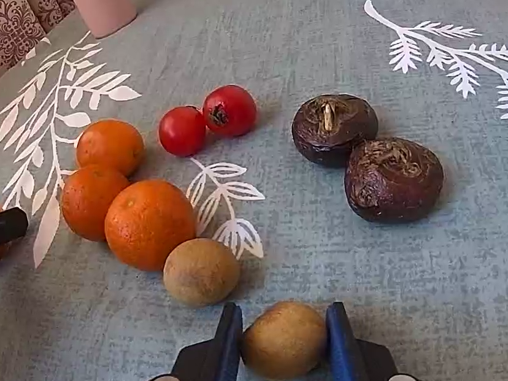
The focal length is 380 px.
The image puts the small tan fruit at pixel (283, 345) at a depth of 11 cm.
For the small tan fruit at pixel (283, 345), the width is 3 cm.
